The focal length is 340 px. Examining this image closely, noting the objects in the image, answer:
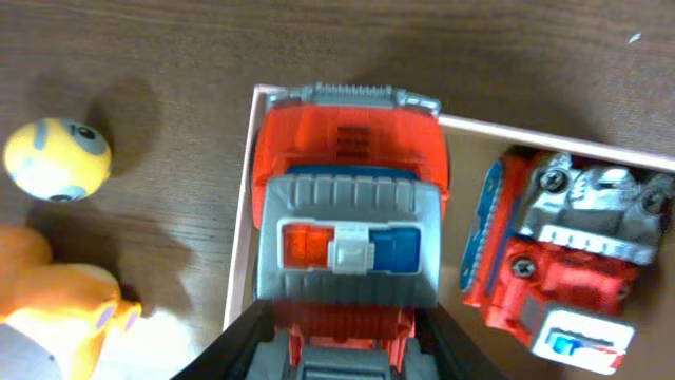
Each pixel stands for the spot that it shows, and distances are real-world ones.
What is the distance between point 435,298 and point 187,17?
0.247 m

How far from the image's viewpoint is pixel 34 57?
0.877 ft

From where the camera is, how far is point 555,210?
6.12 inches

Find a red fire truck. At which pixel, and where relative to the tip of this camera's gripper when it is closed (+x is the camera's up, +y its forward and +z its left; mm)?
(353, 157), offset (43, -1, -5)

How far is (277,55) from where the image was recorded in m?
0.229

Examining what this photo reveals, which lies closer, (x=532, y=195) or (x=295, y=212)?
(x=295, y=212)

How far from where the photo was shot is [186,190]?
0.853 ft

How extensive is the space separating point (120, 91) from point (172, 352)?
21.6 centimetres

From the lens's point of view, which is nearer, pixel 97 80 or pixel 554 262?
pixel 554 262

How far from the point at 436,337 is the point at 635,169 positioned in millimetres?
136

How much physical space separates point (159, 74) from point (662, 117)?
320mm

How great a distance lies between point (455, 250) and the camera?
8.94 inches

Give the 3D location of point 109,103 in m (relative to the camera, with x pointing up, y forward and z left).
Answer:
(0.065, 0.261, 0.173)

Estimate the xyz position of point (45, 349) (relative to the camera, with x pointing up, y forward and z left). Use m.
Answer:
(-0.114, 0.240, 0.204)

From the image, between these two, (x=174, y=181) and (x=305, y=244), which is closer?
(x=305, y=244)

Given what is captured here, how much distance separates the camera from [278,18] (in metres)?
0.225

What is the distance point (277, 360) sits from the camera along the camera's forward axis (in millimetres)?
75

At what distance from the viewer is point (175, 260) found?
0.893 feet
